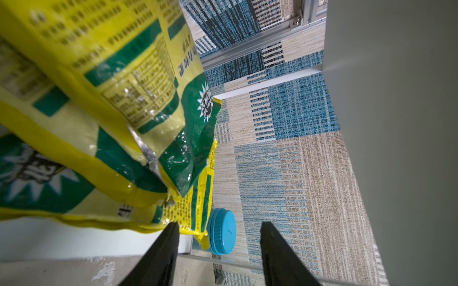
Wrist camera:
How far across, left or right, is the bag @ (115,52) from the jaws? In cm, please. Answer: Left 4.0 cm
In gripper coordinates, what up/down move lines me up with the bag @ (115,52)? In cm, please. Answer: Up 8.8 cm
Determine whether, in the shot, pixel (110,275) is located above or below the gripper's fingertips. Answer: Below
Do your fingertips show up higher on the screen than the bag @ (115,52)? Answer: No
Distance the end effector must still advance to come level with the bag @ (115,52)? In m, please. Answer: Approx. 0.006 m
